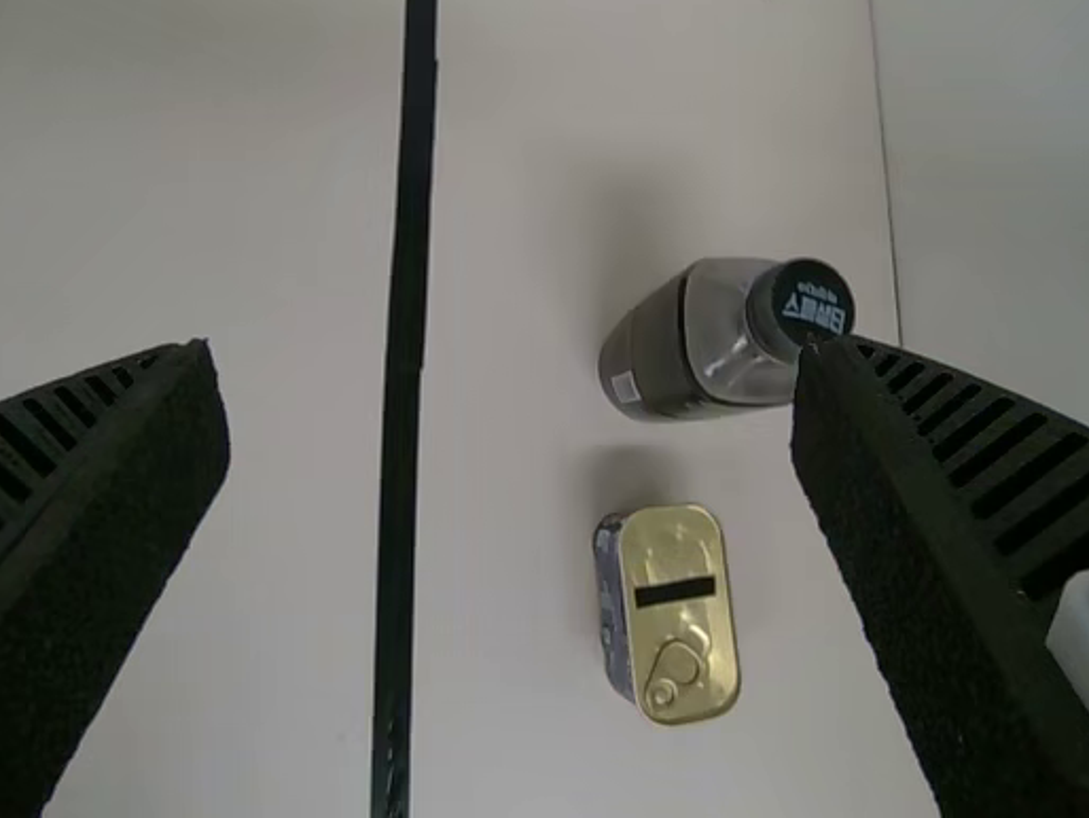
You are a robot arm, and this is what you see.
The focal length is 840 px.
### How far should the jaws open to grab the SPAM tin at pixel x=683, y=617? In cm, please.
6.5 cm.

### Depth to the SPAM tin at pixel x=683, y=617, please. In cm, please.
40.1 cm.

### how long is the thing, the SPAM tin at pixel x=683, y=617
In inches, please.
3.9 in.

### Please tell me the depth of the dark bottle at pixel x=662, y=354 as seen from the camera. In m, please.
0.374 m.

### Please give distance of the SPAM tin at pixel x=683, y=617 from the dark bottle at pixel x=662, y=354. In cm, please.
13.2 cm.

